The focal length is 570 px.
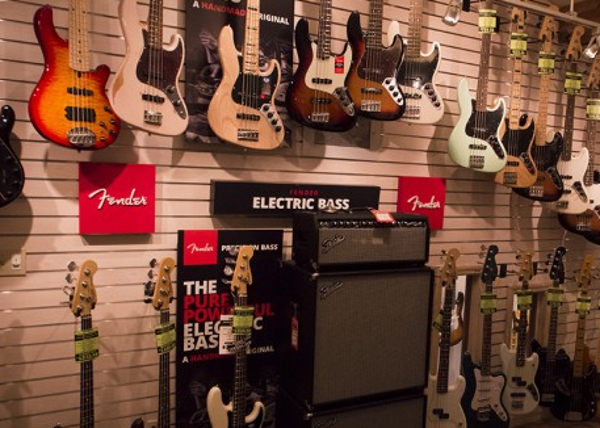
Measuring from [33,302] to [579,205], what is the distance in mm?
2909

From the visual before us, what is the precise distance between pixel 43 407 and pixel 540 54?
3.02 meters

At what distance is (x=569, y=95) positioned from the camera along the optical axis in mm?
3335

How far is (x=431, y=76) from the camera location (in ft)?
9.08

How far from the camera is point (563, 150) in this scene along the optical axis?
3320 millimetres

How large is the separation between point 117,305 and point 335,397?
3.34 ft

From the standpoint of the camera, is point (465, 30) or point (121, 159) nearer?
point (121, 159)

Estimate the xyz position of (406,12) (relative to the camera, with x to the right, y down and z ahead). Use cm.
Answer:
(58, -109, 309)

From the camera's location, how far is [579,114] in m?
3.69

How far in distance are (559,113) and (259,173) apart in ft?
7.03

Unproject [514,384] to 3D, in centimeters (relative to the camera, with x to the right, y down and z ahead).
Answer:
(128, 102, 326)

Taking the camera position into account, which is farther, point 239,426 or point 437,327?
point 437,327

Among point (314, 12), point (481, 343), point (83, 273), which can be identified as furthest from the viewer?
point (481, 343)

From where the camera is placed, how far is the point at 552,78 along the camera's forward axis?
356 cm

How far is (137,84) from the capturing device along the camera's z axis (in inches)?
88.1

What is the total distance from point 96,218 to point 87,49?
663 millimetres

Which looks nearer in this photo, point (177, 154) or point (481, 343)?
point (177, 154)

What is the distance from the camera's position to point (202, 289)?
262cm

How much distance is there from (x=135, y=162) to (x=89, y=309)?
63cm

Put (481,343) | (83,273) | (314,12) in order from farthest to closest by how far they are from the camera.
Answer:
1. (481,343)
2. (314,12)
3. (83,273)

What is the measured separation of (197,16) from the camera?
8.33 feet

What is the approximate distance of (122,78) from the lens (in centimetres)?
220

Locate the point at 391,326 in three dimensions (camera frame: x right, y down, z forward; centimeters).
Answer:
(41, 51, 252)
